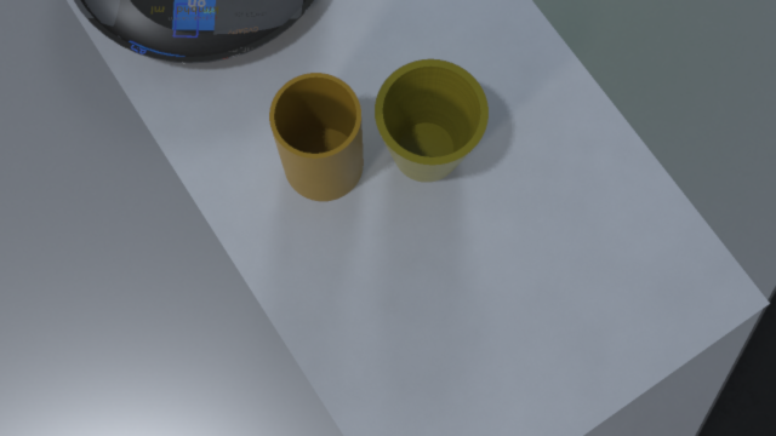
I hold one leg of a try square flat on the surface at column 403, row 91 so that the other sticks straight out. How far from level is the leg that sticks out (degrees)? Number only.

10

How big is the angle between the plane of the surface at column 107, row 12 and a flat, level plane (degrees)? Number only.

35

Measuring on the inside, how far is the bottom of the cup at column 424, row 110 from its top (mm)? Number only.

59

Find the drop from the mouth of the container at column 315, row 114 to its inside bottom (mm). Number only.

75

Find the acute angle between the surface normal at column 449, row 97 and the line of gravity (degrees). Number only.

80

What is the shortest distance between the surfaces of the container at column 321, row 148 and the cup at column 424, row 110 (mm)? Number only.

7

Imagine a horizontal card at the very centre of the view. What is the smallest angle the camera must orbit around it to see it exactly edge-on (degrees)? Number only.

74

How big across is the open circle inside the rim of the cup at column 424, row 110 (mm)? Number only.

54

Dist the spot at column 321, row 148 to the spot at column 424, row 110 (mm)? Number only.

67

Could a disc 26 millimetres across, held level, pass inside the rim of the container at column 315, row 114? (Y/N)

Y

